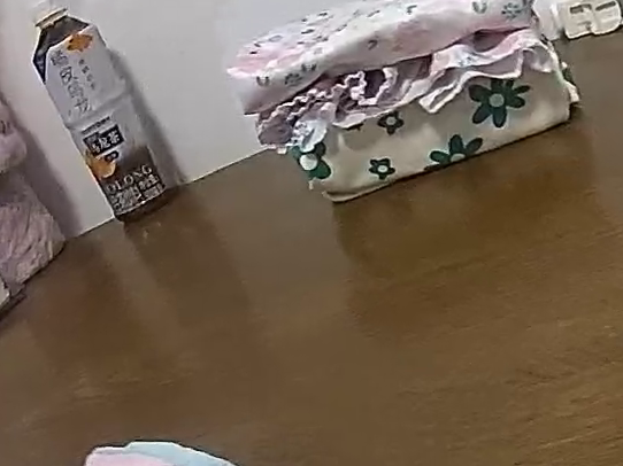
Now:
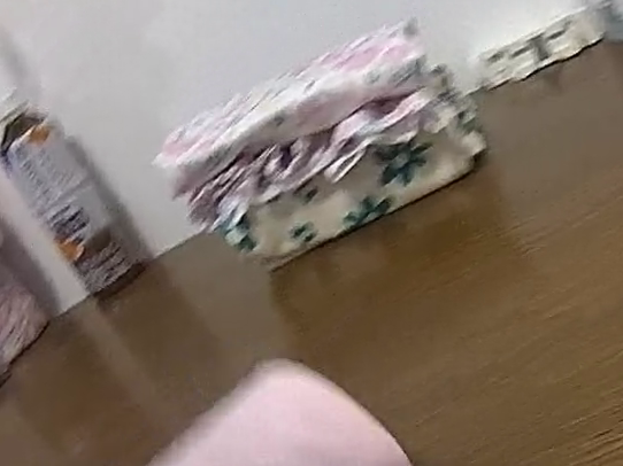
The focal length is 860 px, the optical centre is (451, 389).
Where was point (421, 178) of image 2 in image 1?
[516, 121]
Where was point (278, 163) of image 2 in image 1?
[364, 89]
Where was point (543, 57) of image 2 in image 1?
out of view
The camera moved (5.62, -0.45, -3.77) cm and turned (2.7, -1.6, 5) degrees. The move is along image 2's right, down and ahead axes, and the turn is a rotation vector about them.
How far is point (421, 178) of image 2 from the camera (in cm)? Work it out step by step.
In image 1: (516, 121)
Lens distortion: too large to triangulate
Depth ≈ 51.6 cm
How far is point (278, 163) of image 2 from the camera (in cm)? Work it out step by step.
In image 1: (364, 89)
Lens distortion: too large to triangulate
Depth ≈ 50.4 cm
